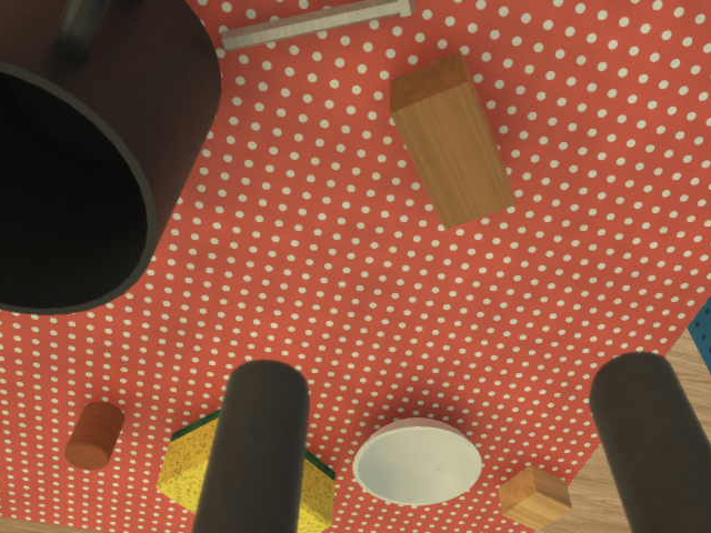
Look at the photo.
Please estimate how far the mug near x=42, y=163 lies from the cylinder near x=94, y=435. 17.6 cm.
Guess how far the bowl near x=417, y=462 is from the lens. 44.0 cm.
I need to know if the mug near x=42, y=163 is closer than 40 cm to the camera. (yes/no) Yes.
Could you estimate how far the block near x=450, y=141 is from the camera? 26.9 cm.
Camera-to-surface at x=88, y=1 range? 18.7 cm.
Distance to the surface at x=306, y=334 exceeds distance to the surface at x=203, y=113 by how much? 11.6 cm.
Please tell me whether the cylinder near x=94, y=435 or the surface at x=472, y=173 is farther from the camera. The cylinder near x=94, y=435.
